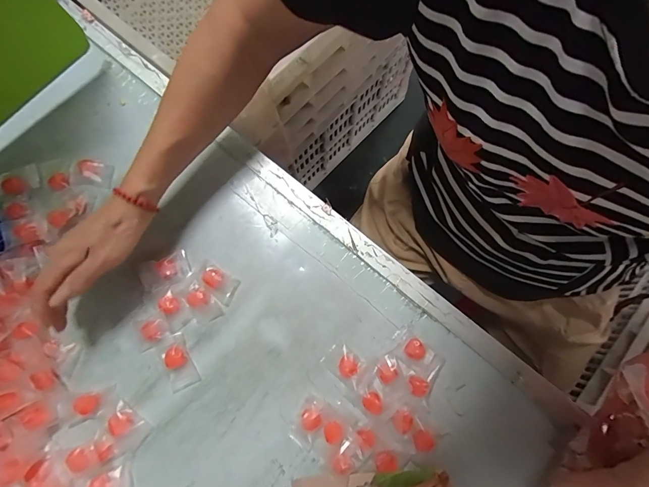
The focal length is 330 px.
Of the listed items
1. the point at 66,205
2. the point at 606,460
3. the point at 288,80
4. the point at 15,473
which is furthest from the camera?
the point at 288,80

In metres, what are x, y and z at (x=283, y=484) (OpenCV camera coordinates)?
(-0.042, 0.250, 0.346)

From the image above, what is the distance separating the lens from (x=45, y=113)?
0.437 m

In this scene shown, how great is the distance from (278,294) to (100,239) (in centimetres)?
18.4

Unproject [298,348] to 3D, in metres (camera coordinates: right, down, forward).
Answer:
(-0.029, 0.116, 0.370)

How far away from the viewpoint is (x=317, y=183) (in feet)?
3.801

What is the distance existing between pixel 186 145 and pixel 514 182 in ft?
0.999

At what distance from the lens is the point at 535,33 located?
0.634 feet

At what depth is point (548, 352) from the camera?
495 mm

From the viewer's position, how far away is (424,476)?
13.02 inches

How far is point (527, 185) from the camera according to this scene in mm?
274

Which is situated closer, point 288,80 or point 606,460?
point 606,460

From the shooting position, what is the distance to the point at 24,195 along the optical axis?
407mm

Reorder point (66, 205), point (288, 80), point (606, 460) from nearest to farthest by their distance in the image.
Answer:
point (606, 460) < point (66, 205) < point (288, 80)

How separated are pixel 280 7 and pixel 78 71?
0.323 metres

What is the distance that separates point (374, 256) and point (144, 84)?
0.388 meters

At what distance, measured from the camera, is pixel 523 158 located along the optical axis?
0.823 feet

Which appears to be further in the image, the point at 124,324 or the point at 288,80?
the point at 288,80

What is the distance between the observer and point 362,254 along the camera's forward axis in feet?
1.275

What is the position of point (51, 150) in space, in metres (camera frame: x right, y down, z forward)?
(-0.346, -0.118, 0.422)

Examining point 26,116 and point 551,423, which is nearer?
point 551,423

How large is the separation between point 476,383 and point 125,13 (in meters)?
0.710

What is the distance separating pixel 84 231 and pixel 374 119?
104.2 cm
